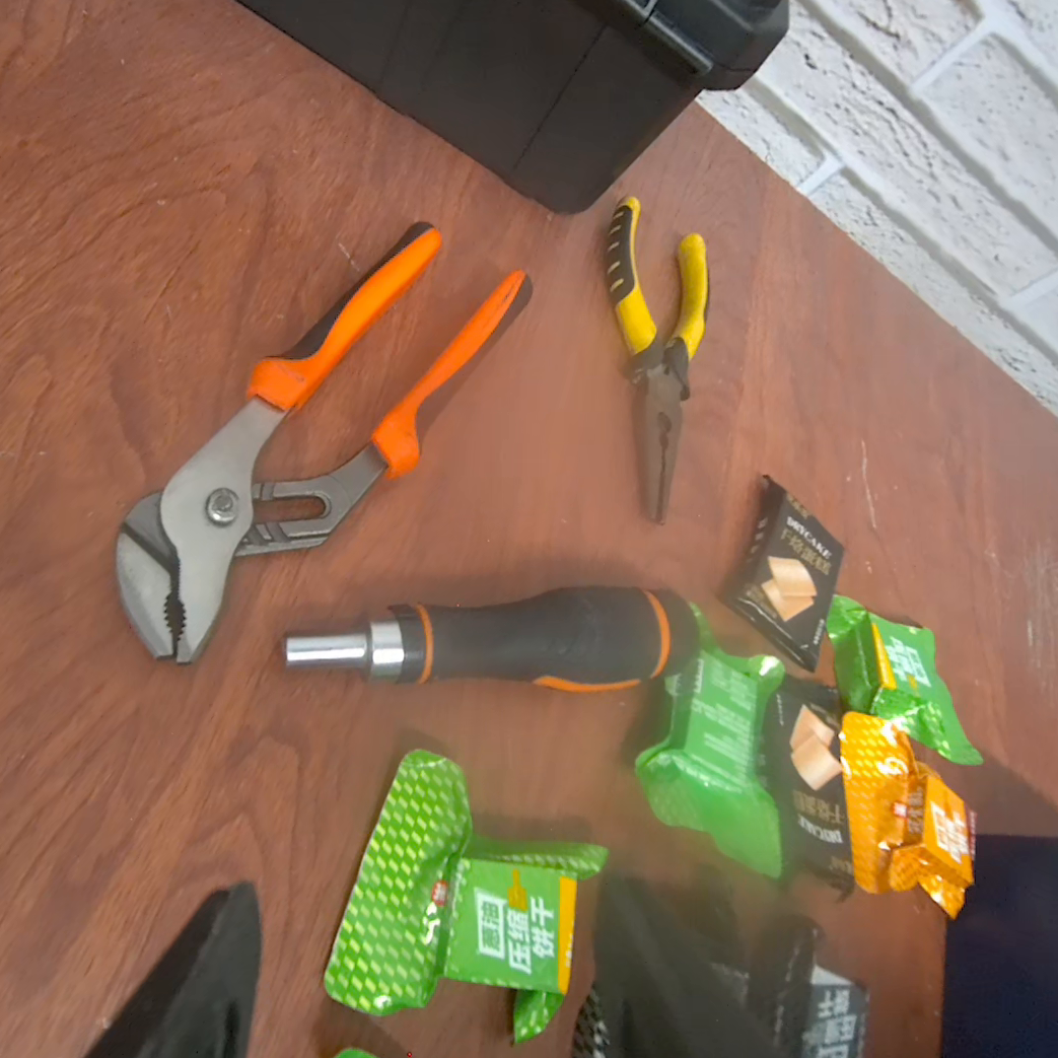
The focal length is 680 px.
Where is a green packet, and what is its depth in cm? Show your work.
Location: (459, 904)
Opposite edges: (359, 869), (573, 941)
Apparent size = √((573 − 359)² + (941 − 869)²) = 226 px
True size ≈ 6.9 cm
Distance from the camera = focal length × true size / apparent size = 680 × 6.9 / 226 = 20.8 cm
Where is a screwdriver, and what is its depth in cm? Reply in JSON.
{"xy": [586, 638], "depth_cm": 23.4}
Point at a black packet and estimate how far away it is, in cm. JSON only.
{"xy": [783, 583], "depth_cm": 31.1}
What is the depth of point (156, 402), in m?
0.23
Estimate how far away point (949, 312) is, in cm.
51.5
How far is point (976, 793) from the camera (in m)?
0.35
